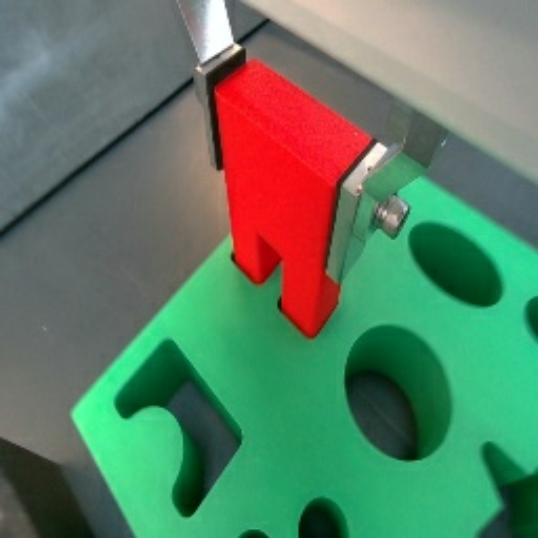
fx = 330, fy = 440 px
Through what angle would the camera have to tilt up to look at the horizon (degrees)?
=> 56
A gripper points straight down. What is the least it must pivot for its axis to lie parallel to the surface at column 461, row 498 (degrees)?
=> 89
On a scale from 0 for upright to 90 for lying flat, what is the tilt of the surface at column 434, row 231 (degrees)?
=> 6
